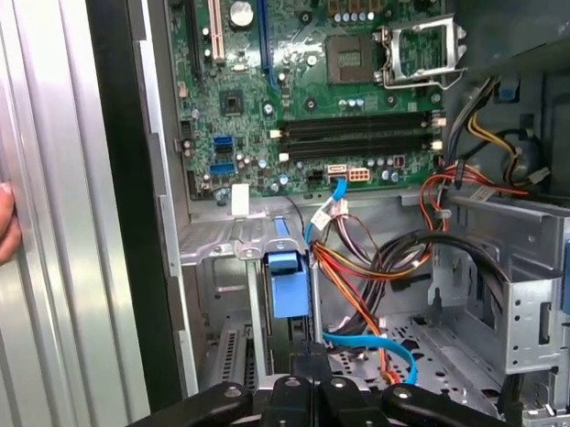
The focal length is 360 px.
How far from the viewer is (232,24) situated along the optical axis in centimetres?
32.0

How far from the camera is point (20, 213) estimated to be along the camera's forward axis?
353 millimetres

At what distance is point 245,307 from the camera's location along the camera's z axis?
0.378 metres

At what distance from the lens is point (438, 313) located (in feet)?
1.277

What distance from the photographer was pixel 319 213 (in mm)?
303

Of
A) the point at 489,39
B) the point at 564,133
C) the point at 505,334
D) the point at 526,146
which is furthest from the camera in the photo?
the point at 526,146

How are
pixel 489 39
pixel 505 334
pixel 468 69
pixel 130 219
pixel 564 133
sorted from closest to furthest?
pixel 130 219 → pixel 505 334 → pixel 489 39 → pixel 468 69 → pixel 564 133

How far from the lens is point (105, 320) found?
14.83 inches

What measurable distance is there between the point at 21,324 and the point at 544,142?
567mm

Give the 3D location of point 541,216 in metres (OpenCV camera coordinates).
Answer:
(0.161, 0.002, 0.226)

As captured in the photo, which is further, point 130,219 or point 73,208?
point 73,208

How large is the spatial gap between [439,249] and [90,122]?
1.136 ft

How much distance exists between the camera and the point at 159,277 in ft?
0.629

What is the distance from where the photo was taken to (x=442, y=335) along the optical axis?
0.363m

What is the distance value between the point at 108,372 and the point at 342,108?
368 mm

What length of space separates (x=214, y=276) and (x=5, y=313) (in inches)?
8.66

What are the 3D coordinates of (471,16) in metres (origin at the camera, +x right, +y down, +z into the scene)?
(0.155, -0.164, 0.301)

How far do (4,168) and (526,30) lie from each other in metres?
0.452

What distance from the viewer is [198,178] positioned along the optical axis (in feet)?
1.113

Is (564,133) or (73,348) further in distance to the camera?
(73,348)

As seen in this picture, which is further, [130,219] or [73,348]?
[73,348]

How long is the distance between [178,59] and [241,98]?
0.065 m

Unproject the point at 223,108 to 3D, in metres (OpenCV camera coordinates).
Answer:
(-0.057, -0.096, 0.332)
